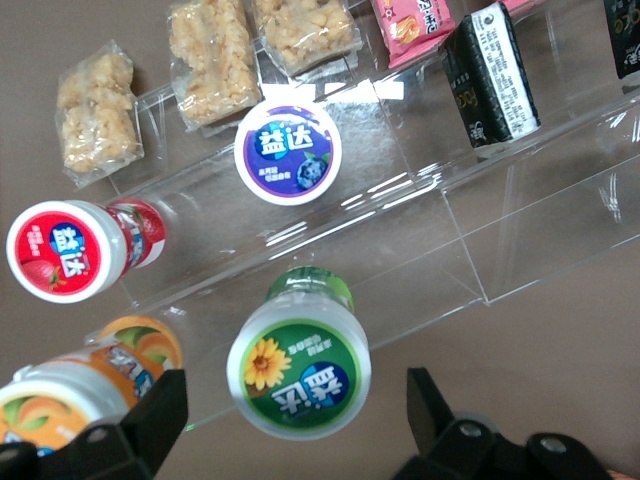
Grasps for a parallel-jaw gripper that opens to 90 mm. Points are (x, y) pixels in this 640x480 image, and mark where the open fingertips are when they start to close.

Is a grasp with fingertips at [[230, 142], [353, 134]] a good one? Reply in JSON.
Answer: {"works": true}

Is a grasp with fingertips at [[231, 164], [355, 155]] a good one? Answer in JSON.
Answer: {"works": true}

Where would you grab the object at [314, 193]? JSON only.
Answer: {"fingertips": [[251, 206], [336, 103]]}

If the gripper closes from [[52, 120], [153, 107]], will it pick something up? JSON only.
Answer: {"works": true}

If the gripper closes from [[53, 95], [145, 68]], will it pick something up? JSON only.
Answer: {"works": true}

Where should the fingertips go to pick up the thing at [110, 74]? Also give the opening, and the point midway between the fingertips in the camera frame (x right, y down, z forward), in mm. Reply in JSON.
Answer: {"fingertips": [[54, 127], [149, 99]], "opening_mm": 88, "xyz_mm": [-192, -110, 330]}

